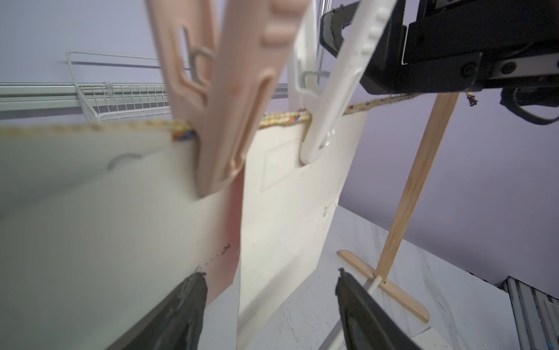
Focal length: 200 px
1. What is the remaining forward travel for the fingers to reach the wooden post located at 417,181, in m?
About 0.266 metres, forward only.
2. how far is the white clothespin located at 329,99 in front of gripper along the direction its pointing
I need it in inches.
0.4 inches from the fingertips.
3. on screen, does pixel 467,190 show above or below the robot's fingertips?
In the frame, pixel 467,190 is above the robot's fingertips.
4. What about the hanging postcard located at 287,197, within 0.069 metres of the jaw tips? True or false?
true
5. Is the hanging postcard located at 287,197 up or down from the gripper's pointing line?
To aim directly at the hanging postcard located at 287,197, the end effector must shift, in its own frame, up.
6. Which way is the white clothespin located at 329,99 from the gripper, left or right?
Right, that's it.
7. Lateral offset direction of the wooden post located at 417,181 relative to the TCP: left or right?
Right, no doubt.
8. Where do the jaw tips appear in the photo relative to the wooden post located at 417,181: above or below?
In the photo, the jaw tips are below the wooden post located at 417,181.
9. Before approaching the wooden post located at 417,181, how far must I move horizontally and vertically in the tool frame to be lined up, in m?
The in-plane displacement from the gripper axis to the wooden post located at 417,181 amounts to 0.273 metres to the right and 0.097 metres down.
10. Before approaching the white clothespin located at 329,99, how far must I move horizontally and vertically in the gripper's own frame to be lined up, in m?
Move 0.019 metres to the right and 0.078 metres up.
